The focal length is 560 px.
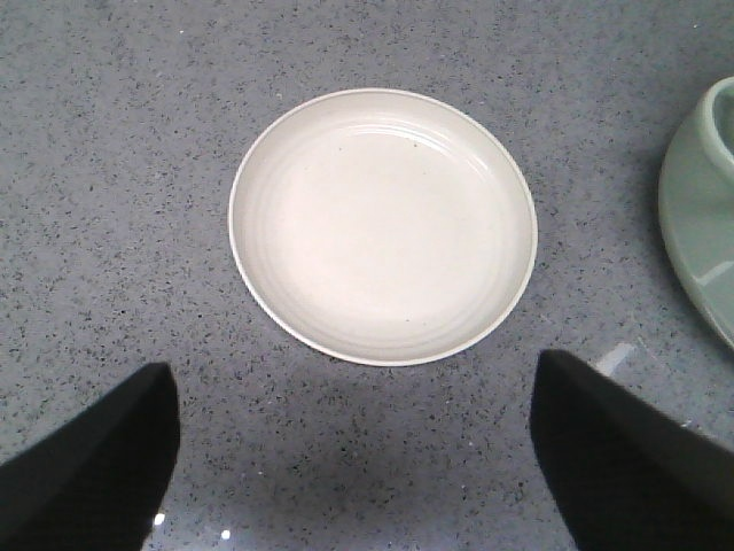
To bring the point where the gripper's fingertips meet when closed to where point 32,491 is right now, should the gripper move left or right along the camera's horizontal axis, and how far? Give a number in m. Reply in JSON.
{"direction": "left", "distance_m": 0.041}

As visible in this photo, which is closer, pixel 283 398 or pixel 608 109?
pixel 283 398

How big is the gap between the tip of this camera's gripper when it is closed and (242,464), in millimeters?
230

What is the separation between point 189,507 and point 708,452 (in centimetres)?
29.2

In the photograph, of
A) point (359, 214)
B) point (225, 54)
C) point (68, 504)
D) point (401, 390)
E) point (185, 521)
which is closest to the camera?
point (68, 504)

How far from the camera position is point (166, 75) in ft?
1.415

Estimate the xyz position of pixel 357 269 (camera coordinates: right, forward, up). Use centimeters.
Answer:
(0.2, 36.4, -1.1)

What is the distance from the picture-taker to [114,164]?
0.397m

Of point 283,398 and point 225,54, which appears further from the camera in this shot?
point 225,54

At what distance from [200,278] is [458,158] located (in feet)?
0.635

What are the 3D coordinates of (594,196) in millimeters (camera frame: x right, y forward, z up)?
(174, 413, 39)

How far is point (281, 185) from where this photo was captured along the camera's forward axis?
381 millimetres

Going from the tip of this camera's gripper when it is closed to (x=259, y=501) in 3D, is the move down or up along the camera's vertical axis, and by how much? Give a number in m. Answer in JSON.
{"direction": "down", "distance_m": 0.107}

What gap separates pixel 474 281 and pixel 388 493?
13.7cm

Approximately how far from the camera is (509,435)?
1.112 ft

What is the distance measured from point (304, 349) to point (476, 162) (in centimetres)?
17.5

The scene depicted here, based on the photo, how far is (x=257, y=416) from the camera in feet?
1.094

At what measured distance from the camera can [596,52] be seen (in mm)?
472

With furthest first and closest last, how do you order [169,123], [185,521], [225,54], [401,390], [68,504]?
[225,54] → [169,123] → [401,390] → [185,521] → [68,504]

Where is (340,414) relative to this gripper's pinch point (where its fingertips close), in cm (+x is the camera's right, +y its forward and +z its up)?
(-0.8, 21.6, -6.6)

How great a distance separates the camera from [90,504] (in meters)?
0.083

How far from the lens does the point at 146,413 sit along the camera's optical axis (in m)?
0.102

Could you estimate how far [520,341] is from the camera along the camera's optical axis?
0.363 m

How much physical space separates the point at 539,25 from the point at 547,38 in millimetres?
14

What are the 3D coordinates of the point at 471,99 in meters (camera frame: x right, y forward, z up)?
(0.091, 0.441, 0.118)

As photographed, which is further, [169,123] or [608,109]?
[608,109]

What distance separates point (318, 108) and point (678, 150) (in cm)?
23.5
